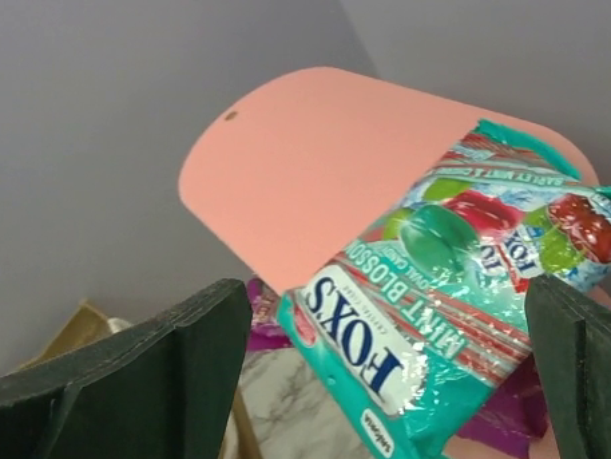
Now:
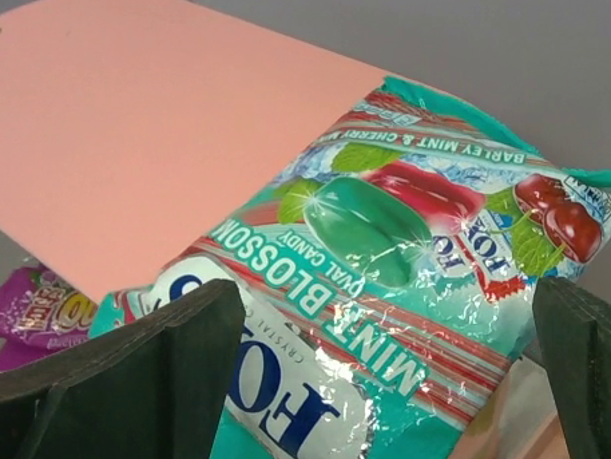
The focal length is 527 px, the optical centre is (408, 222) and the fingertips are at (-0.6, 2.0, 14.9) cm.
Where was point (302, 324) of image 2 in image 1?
[388, 308]
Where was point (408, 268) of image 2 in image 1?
[461, 269]
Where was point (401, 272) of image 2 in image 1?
[456, 272]
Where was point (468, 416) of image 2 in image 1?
[496, 377]
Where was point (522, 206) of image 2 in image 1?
[552, 220]
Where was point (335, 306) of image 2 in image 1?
[409, 296]
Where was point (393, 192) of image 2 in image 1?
[461, 213]
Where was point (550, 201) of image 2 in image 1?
[576, 214]
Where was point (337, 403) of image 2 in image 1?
[403, 360]
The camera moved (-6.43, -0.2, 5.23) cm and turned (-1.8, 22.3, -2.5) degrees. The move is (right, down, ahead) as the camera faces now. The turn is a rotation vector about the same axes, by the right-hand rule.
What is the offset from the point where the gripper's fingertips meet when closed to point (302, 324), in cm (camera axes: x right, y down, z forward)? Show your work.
Match in image 1: (388, 308)
Lens distortion: small
Corrected for the turn = (388, 308) rotated by (1.8, -22.3, 2.5) degrees = (165, 293)
Disparity in x = 165 − 302 = -137 px
Pixels from centre = 165 − 408 = -243 px
Depth = (focal length × move right − pixels from centre × move ahead) / disparity = (527 × (-6.43) − (-243) × 5.23) / (-137) = (-3388.61 − (-1270.89)) / (-137) = -2117.72 / (-137) = 15.5 cm
Right of the camera = (x − centre x) × depth / focal length = (302 − 408) × 15.5 / 527 = -3.1 cm
Down from the camera = (y − centre y) × depth / focal length = (324 − 222) × 15.5 / 527 = 3.0 cm
Offset = (right, down, depth) − fingertips = (-3.1, 3.0, 15.5) − (-0.6, 2.0, 14.9) = (-2.5, 1.0, 0.6) cm
Between the fingers? maybe
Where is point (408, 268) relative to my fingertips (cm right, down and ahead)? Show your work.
Match in image 1: (461, 269)
Lens distortion: small
Corrected for the turn = (461, 269) rotated by (1.8, -22.3, 2.5) degrees = (250, 251)
Disparity in x = 250 − 408 = -158 px
Pixels from centre = 250 − 408 = -158 px
Depth = (focal length × move right − pixels from centre × move ahead) / disparity = (527 × (-6.43) − (-158) × 5.23) / (-158) = (-3388.61 − (-826.34)) / (-158) = -2562.27 / (-158) = 16.2 cm
Right of the camera = (x − centre x) × depth / focal length = (408 − 408) × 16.2 / 527 = 0.0 cm
Down from the camera = (y − centre y) × depth / focal length = (268 − 222) × 16.2 / 527 = 1.4 cm
Offset = (right, down, depth) − fingertips = (0.0, 1.4, 16.2) − (-0.6, 2.0, 14.9) = (0.6, -0.6, 1.3) cm
Between the fingers? maybe
